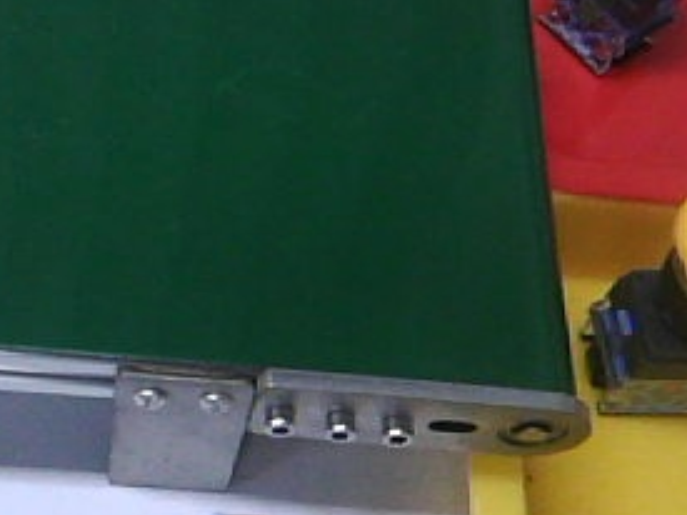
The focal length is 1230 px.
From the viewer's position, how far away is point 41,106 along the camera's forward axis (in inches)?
12.35

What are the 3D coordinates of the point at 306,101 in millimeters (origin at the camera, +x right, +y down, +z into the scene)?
(-10, -42, 332)

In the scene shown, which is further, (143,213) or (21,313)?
(143,213)

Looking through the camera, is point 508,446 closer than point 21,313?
No

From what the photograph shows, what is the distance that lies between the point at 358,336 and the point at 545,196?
2.75 inches

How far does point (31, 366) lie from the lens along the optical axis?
0.279m

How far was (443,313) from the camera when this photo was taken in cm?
30.4

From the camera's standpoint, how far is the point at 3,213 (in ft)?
0.968

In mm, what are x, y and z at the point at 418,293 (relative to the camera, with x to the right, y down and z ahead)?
(18, 9, 306)

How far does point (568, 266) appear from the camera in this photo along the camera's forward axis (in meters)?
0.401

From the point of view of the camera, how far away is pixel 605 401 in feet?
1.208

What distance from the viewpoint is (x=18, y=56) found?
0.321 meters

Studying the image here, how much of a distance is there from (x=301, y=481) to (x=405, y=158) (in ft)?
0.315

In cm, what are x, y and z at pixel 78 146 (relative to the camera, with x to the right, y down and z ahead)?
(-6.7, -2.8, 30.9)

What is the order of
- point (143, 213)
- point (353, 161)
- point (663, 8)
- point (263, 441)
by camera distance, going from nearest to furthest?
point (143, 213) < point (353, 161) < point (263, 441) < point (663, 8)

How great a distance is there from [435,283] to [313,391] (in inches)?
1.77

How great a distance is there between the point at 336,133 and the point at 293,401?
78mm

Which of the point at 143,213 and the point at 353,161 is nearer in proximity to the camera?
the point at 143,213

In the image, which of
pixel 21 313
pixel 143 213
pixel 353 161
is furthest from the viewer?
pixel 353 161

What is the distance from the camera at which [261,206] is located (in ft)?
1.019

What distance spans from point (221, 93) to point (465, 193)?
0.070 metres

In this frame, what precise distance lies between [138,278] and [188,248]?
0.60 inches

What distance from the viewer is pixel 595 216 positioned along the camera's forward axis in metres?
0.388
